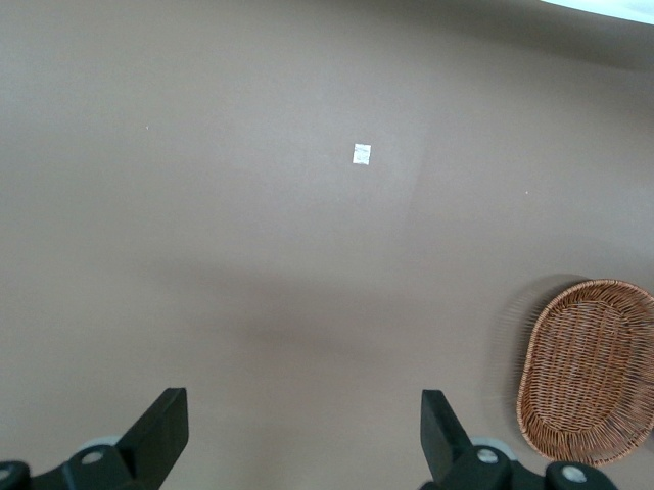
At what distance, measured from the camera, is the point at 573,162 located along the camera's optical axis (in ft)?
1.948

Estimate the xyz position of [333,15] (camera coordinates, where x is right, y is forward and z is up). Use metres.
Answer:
(0.005, 0.557, 0.332)

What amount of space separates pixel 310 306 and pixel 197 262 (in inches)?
7.21

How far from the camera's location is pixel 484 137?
0.585m

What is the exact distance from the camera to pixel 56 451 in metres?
0.642

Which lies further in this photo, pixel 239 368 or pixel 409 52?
pixel 239 368

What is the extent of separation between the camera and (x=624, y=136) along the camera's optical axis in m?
0.592

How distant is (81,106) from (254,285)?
14.10 inches

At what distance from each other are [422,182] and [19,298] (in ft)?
2.083

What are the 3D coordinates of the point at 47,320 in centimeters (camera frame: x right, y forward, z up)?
(-43.4, 60.5, -10.7)

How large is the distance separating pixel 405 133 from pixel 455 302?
10.64 inches

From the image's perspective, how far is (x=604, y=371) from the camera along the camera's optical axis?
629 millimetres

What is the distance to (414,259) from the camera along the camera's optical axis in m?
0.607

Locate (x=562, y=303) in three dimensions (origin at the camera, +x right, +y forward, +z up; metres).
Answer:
(0.362, 0.614, -0.083)

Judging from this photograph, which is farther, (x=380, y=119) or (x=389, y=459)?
(x=389, y=459)

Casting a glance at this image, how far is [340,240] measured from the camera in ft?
1.971

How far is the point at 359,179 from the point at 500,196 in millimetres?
216

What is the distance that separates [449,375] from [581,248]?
11.24 inches

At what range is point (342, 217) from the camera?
1.956 ft

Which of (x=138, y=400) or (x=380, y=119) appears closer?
(x=380, y=119)

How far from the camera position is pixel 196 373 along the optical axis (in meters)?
0.621
